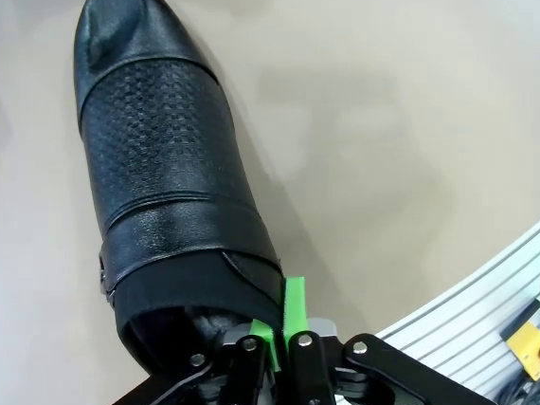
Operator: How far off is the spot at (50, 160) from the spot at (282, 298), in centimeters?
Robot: Roughly 18.2 centimeters.
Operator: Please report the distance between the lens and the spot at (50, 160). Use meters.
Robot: The depth is 0.200 meters.
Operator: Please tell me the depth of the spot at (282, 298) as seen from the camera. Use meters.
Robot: 0.131 meters or so.
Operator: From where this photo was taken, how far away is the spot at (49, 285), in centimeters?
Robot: About 22.0 centimeters.
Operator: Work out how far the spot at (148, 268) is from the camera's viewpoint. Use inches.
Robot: Roughly 4.5 inches from the viewpoint.
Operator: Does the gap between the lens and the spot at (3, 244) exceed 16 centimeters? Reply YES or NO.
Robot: YES
